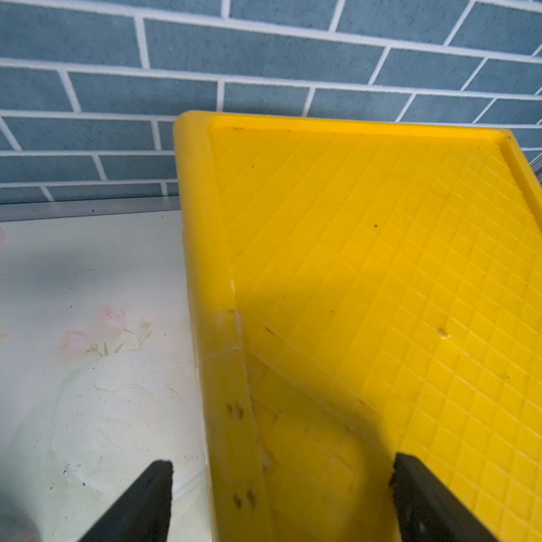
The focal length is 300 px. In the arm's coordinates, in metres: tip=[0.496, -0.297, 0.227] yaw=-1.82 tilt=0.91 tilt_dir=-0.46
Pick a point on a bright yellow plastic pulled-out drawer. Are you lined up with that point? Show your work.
Bright yellow plastic pulled-out drawer: pixel (401, 319)
Going straight down, the gripper lands at: (282, 462)
Error right in the picture ≈ 0.046 m
Error up in the picture ≈ 0.045 m
Picture right, in the arm's axes = (cos(yaw), sin(yaw)) = (cos(-1.82), sin(-1.82)) = (-0.247, -0.969)
Picture up, in the arm's axes = (-sin(yaw), cos(yaw)) = (0.969, -0.247)
Move = error right * picture right + error up * picture up = 0.046 * (-0.247, -0.969) + 0.045 * (0.969, -0.247) = (0.032, -0.056) m
Target = tip + move = (0.496, -0.297) + (0.032, -0.056) = (0.528, -0.353) m
Distance to move = sqrt(0.032^2 + (-0.056)^2) = 0.064 m
Lined up (within 0.02 m)? 0.064 >= 0.02, so no
